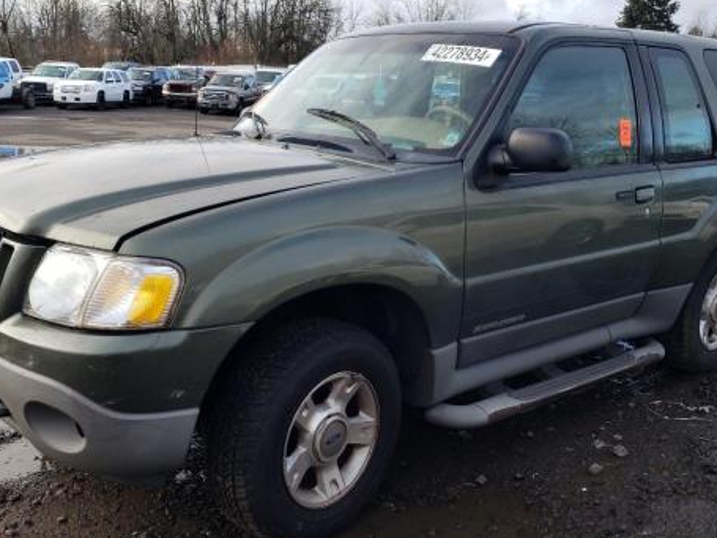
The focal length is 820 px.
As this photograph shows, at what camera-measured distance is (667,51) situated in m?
4.45

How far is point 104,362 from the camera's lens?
95.0 inches

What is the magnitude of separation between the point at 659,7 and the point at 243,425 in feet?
236

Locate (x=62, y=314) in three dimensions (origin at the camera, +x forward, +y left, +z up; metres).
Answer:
(2.52, 0.92, -0.14)

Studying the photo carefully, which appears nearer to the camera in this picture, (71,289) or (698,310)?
(71,289)

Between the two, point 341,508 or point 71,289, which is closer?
point 71,289

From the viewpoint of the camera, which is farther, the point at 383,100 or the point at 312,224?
the point at 383,100

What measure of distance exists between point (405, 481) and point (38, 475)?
63.3 inches

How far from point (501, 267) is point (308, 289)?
1.00m

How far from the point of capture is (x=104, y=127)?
82.8 feet

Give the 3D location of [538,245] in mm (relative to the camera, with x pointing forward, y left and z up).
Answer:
(3541, -774, 101)

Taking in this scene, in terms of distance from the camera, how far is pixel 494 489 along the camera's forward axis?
3.57m

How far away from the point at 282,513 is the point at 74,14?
76.1 m

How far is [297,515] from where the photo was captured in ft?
9.63

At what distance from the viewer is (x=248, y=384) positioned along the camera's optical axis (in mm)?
2750

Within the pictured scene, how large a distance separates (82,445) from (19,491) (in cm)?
107

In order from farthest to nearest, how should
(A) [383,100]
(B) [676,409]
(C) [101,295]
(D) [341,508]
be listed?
(B) [676,409]
(A) [383,100]
(D) [341,508]
(C) [101,295]

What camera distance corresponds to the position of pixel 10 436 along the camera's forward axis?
3842 mm

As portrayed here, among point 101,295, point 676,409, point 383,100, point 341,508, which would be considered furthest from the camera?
point 676,409

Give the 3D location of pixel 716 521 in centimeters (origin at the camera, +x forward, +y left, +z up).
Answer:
(338, -149, -105)

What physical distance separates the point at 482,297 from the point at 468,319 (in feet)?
0.36

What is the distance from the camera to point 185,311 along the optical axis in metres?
2.50

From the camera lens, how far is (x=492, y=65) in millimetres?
3574
